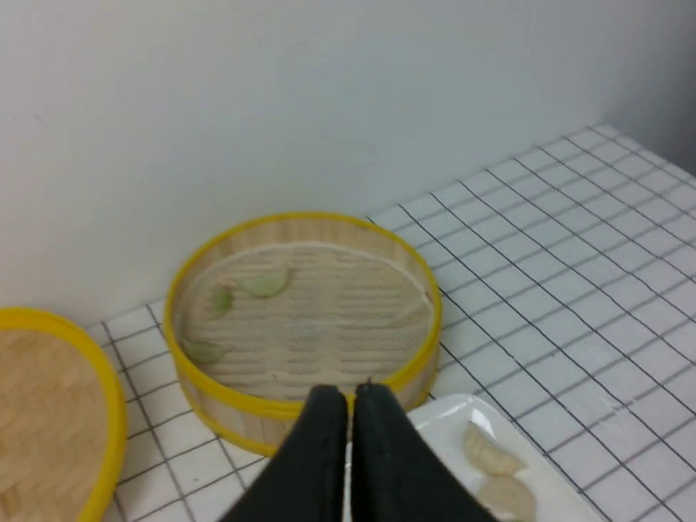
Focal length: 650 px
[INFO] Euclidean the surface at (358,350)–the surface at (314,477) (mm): 519
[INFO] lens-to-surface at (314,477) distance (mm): 83
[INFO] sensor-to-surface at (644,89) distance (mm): 969
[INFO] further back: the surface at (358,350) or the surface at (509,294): surface at (509,294)
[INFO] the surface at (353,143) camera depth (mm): 721
